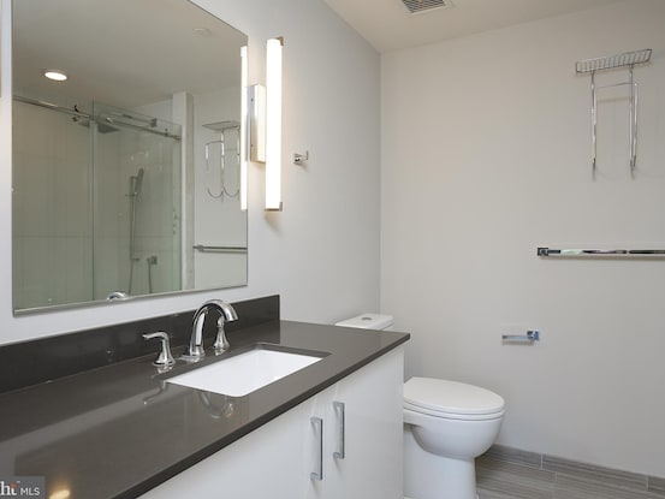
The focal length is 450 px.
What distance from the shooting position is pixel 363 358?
4.31 feet

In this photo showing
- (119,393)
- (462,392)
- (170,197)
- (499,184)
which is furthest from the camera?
(499,184)

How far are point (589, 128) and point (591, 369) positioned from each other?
1.26 meters

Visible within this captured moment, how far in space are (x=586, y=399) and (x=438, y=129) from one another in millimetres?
1703

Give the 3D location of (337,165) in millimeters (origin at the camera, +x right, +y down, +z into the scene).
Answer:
(27, -444, 2353)

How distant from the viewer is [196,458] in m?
0.75

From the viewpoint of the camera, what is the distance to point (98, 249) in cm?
126

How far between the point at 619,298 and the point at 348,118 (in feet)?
5.59

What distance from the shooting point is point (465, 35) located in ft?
8.42

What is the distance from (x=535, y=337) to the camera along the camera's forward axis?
2.41 m

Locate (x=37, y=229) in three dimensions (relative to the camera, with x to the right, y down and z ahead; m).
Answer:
(-0.72, -0.05, 1.12)

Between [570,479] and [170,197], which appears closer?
[170,197]

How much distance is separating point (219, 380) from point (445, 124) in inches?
79.1

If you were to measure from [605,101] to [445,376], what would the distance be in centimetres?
174

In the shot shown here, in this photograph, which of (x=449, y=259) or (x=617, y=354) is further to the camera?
(x=449, y=259)

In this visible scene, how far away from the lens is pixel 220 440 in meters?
0.80

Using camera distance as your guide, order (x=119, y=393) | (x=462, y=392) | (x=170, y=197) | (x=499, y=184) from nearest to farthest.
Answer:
(x=119, y=393) < (x=170, y=197) < (x=462, y=392) < (x=499, y=184)

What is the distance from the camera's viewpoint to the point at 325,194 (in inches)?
88.8

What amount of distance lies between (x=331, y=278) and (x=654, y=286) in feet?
5.27

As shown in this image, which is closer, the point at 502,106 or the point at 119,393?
the point at 119,393

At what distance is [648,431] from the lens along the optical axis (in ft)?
7.15

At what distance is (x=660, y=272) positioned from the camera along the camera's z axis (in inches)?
84.5

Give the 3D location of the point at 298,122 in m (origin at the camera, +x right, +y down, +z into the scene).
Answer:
(-0.15, -0.58, 2.04)
